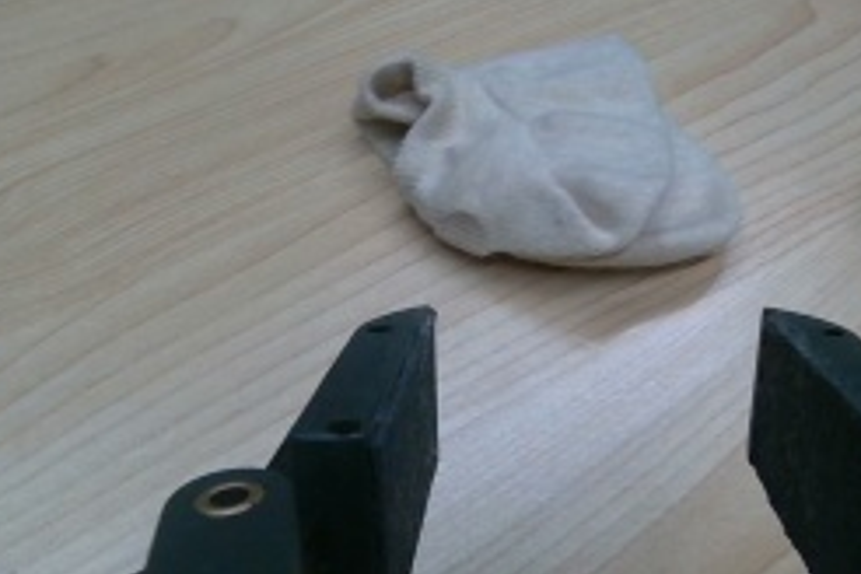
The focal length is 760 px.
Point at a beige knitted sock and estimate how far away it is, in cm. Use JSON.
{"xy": [554, 176], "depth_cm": 17.7}
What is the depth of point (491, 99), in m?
0.20
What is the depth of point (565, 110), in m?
0.20
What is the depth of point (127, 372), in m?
0.17
